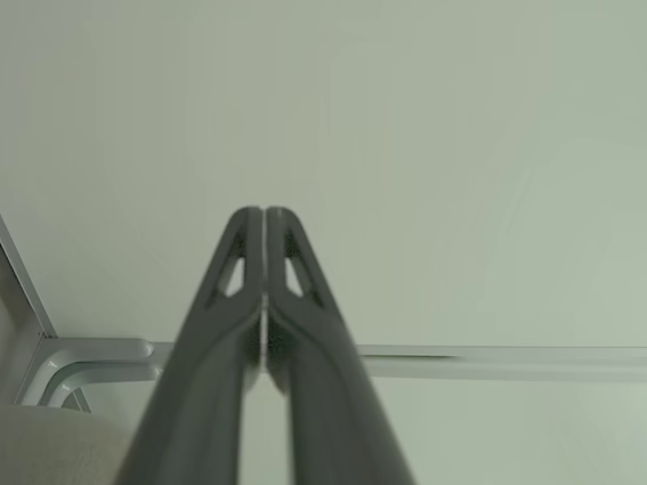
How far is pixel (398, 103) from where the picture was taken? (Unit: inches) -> 23.3 inches
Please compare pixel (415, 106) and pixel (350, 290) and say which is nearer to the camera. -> Pixel (415, 106)
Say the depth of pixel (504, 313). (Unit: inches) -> 31.9 inches
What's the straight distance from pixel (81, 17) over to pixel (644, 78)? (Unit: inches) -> 22.2 inches
